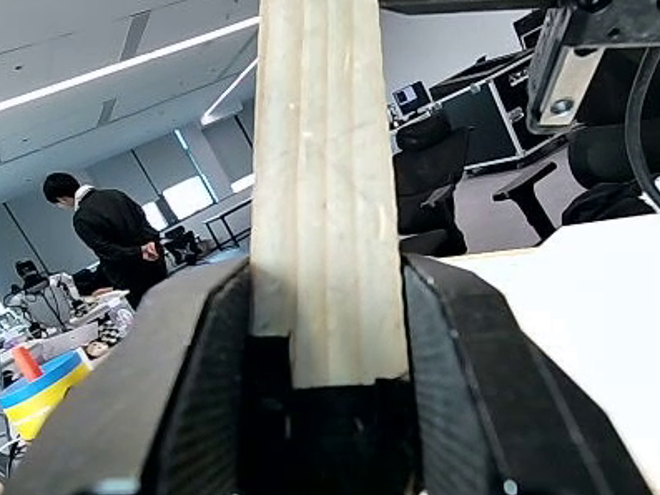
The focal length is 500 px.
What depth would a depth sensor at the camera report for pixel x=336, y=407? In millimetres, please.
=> 82 mm.
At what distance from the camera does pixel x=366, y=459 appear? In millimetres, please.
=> 81 mm.
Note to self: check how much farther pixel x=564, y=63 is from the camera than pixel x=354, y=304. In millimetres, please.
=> 62 mm.
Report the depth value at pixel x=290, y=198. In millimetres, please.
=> 96 mm.
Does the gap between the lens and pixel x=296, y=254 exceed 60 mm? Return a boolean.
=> True
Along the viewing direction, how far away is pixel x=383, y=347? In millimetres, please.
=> 85 mm.
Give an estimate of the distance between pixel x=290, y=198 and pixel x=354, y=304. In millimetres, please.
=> 24 mm.
